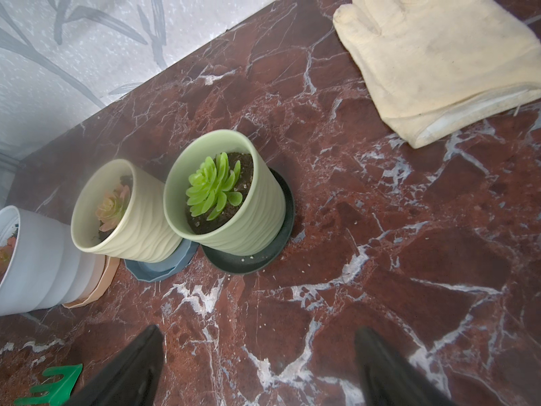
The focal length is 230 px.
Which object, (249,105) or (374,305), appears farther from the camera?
(249,105)

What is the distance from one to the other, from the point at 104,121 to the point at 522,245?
698 mm

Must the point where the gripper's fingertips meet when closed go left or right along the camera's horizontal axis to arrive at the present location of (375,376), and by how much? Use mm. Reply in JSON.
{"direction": "right", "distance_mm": 42}

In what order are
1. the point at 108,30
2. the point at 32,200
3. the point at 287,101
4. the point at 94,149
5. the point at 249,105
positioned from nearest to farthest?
the point at 287,101, the point at 249,105, the point at 108,30, the point at 94,149, the point at 32,200

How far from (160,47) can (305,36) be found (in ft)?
1.06

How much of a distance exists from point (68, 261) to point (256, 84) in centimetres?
35.9

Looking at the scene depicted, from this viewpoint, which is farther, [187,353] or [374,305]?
[187,353]

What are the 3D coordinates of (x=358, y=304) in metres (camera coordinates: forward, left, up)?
(0.218, -0.081, -0.088)

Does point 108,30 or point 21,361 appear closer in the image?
point 21,361

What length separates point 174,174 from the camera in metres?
0.23

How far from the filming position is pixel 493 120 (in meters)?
0.23

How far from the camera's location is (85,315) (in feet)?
1.11

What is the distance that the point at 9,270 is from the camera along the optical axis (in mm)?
234

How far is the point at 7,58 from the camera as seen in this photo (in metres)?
0.44

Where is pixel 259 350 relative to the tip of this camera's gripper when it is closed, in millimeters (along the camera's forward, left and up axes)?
(140, 7, -90)

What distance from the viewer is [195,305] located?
276 mm

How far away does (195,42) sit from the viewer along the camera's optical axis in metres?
0.48

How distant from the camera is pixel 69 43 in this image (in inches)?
17.31

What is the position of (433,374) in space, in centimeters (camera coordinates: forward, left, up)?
(18.5, -12.6, -12.5)

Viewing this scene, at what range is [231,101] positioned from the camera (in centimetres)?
37.2

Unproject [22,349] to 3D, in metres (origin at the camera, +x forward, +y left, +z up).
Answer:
(0.366, 0.428, -0.236)

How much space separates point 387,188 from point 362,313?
0.12m

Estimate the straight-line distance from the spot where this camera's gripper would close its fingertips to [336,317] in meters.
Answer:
0.15

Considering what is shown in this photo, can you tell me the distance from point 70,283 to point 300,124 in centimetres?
37.1

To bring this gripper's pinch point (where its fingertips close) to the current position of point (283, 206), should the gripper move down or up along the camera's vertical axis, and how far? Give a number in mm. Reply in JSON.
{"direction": "up", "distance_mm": 47}

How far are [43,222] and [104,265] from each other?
0.10 meters

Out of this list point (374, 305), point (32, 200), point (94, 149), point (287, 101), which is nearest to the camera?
point (374, 305)
